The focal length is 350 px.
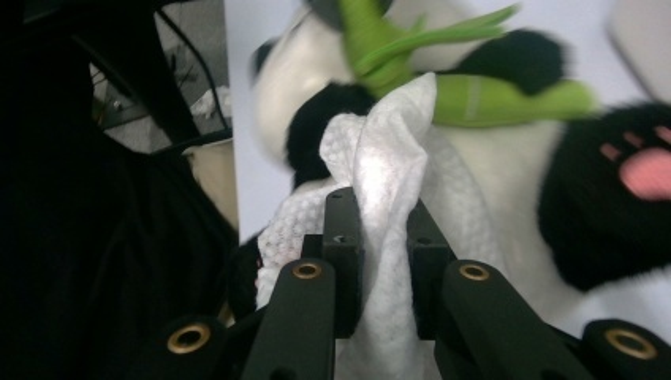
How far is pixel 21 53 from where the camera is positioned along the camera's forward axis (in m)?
0.39

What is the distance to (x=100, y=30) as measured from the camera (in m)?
0.41

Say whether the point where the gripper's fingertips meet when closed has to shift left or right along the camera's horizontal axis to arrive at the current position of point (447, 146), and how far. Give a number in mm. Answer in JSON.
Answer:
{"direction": "right", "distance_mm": 29}

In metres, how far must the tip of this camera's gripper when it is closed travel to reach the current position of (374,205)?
0.02

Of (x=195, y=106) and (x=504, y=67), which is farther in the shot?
(x=195, y=106)

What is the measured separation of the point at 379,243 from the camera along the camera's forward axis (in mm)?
85

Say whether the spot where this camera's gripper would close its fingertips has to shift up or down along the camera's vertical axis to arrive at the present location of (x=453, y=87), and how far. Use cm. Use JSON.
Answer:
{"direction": "up", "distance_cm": 4.2}

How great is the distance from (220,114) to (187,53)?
42.4cm

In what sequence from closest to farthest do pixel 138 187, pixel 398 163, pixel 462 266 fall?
pixel 462 266
pixel 398 163
pixel 138 187

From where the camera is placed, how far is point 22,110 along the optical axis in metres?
0.32

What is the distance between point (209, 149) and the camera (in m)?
0.43

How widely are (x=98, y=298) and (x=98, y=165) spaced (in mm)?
139

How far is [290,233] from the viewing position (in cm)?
9.7

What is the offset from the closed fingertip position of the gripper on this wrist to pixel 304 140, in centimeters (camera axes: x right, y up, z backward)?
(-2.3, 2.9, -4.5)

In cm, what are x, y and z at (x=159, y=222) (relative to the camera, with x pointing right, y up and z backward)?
(-18.1, -3.3, -35.1)

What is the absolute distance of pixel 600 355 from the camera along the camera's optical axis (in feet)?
0.16

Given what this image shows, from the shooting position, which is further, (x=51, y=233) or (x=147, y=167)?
(x=147, y=167)

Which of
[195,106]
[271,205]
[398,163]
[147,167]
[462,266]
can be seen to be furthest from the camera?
[195,106]

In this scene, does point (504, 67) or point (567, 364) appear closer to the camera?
point (567, 364)

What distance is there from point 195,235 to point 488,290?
0.35 meters

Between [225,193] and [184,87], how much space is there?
112.9 cm

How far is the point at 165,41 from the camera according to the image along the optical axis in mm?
1486

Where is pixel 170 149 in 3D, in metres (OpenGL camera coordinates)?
(-0.271, 0.066, -0.561)

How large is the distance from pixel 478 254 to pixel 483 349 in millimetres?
49

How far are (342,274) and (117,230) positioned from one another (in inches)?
13.09

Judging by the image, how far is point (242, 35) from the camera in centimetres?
34.7

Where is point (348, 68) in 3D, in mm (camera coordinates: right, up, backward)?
(6, 52, -149)
